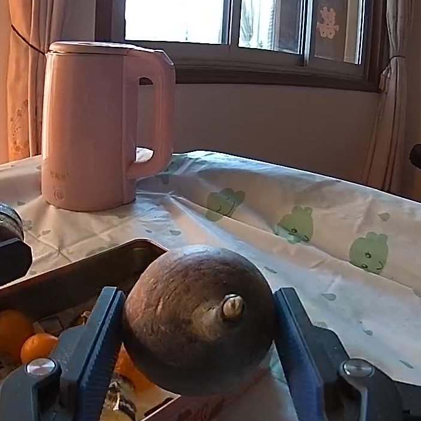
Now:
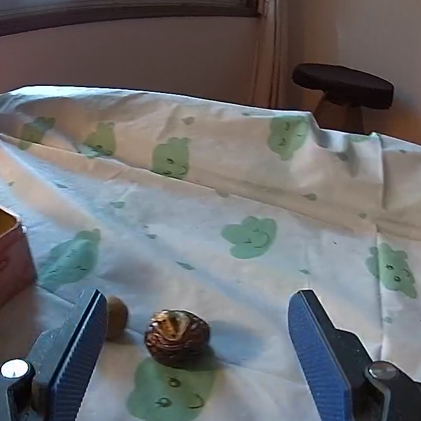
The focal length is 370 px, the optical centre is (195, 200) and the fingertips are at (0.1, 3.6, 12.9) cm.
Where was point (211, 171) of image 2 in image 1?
[406, 269]
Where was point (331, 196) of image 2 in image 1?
out of view
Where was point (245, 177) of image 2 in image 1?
out of view
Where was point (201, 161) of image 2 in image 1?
[397, 259]
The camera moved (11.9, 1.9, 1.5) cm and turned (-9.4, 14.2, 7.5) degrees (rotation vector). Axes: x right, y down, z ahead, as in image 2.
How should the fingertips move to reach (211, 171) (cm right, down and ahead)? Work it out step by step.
Match in image 1: (406, 269)
Lens distortion: too large to triangulate
Depth by eye ≈ 37.5 cm
Right of the camera = (x - centre x) * depth / focal length = (211 - 195) * 37.5 / 370 = 1.6 cm
Down from the camera = (y - centre y) * depth / focal length = (171 - 200) * 37.5 / 370 = -2.9 cm
Offset = (right, down, depth) - fingertips = (1.6, -2.9, 37.5) - (0.1, 3.6, 12.9) = (1.5, -6.5, 24.6) cm
Is that point where the fingertips would close? no
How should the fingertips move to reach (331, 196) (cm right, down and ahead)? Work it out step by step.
Match in image 1: out of view, so can't triangulate
Depth by eye ≈ 33.6 cm
Right of the camera ≈ 12.9 cm
Down from the camera ≈ -0.4 cm
Offset = (right, down, depth) - fingertips = (12.9, -0.4, 33.6) - (0.1, 3.6, 12.9) = (12.8, -4.0, 20.7) cm
Is that point where the fingertips would close? no
